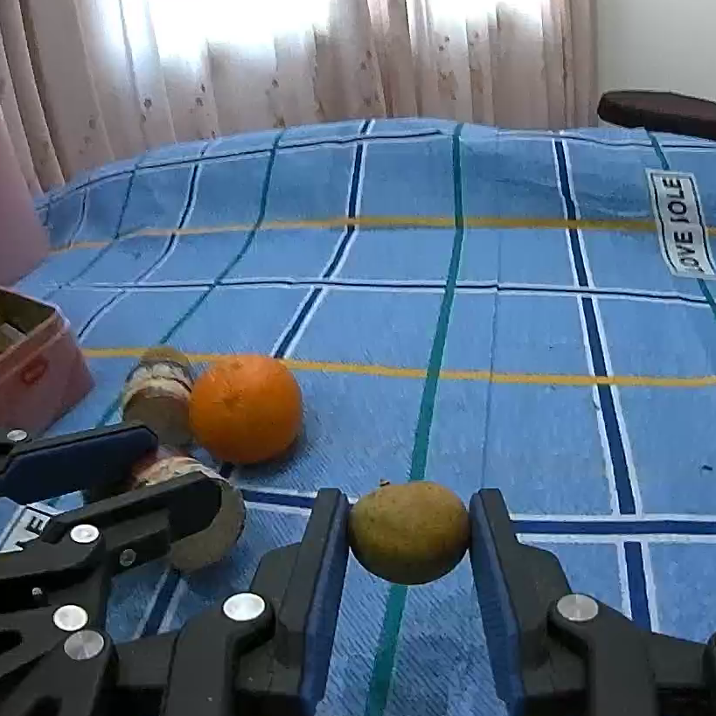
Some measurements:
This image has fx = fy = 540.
- object width the orange at column 245, row 405: 4.4 centimeters.
- the orange at column 245, row 405 z distance from camera: 19.3 centimeters.
